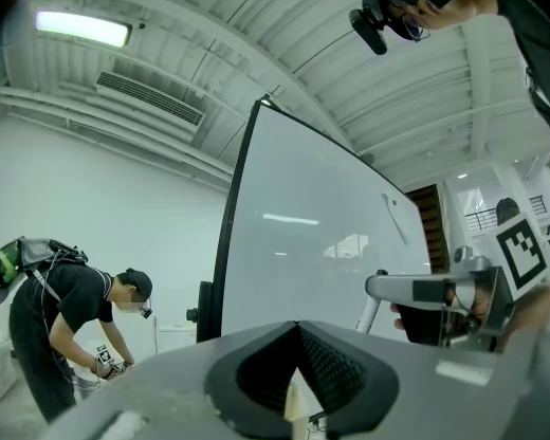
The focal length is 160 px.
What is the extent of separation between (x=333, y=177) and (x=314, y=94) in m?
1.367

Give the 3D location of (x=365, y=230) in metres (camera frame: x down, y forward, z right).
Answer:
(0.029, 0.489, 0.304)

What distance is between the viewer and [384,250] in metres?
0.506

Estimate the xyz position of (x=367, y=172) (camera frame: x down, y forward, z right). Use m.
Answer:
(-0.219, 0.638, 0.406)

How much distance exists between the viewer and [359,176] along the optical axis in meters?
0.589

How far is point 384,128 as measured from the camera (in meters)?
1.455

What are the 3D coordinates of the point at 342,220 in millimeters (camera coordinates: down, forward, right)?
(-1, 449, 198)

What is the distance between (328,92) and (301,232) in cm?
161.6

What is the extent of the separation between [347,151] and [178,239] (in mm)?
2005

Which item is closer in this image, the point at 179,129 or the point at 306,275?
the point at 306,275

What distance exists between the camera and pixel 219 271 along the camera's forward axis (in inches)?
10.34

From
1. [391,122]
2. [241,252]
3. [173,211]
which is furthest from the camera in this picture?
[173,211]

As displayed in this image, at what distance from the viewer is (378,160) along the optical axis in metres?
1.889

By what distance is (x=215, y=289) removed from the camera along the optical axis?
24.8 cm

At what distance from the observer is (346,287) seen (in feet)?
1.228

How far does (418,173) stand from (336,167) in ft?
7.890

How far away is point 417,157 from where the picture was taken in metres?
1.635

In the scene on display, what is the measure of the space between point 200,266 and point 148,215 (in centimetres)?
90.8

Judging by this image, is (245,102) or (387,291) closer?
(387,291)

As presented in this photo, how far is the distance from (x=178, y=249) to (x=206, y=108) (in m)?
1.651

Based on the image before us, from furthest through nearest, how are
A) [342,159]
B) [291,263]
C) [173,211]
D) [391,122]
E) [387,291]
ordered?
[173,211]
[391,122]
[342,159]
[291,263]
[387,291]

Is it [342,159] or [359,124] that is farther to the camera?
[359,124]

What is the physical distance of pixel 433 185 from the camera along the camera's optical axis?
191.8 cm
